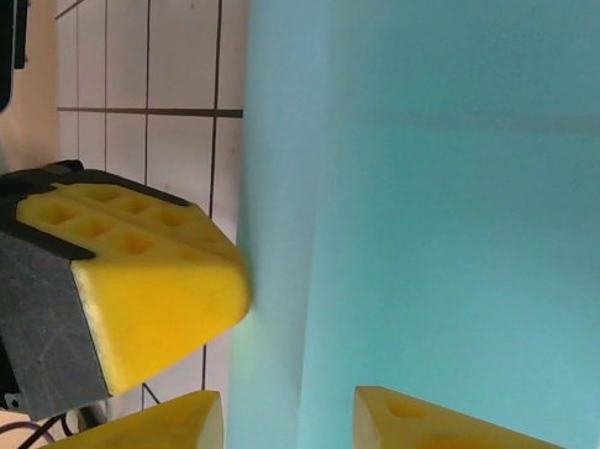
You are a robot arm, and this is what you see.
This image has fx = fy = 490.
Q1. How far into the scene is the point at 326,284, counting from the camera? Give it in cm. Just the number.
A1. 18.3

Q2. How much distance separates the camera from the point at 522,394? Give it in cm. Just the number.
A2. 12.4

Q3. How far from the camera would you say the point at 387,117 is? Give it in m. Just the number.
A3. 0.156

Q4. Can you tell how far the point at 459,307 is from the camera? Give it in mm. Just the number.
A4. 137

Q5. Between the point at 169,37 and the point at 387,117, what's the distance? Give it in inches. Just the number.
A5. 7.3

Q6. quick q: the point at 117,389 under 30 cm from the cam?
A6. Yep.

